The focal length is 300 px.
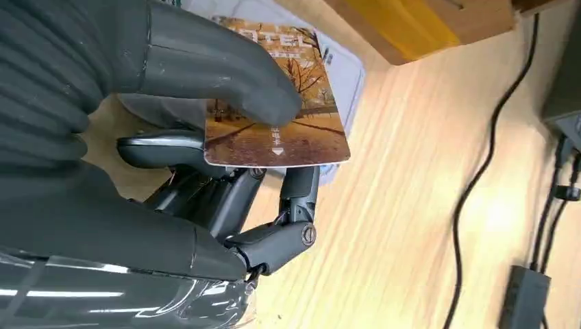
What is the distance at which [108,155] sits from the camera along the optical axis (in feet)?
0.50

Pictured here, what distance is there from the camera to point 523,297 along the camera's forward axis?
307 millimetres

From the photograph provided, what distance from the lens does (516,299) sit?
1.001 ft

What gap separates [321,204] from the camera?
197 mm
